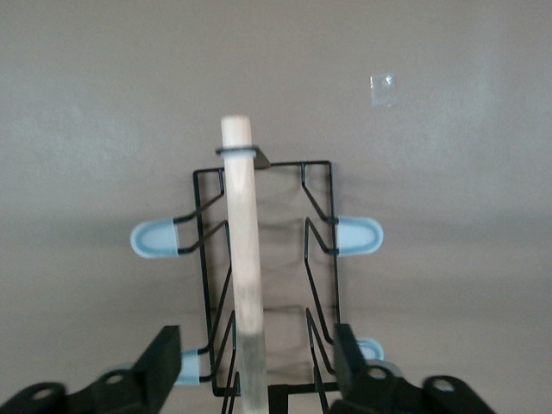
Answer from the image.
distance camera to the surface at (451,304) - 0.329 metres.
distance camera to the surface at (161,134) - 0.321 metres.
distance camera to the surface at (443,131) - 0.315 metres.
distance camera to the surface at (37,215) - 0.331 metres.
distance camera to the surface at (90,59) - 0.317 metres.
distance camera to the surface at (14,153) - 0.327 metres.
